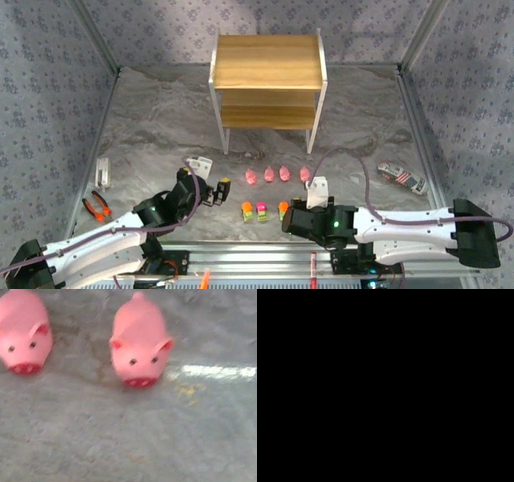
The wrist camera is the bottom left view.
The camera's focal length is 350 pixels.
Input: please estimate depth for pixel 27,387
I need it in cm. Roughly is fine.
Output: 20 cm
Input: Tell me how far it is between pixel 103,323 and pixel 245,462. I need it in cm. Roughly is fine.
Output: 11 cm
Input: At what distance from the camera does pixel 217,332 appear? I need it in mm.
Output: 219 mm
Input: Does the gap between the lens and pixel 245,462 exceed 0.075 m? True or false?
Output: true
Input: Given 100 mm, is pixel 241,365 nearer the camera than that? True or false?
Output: false
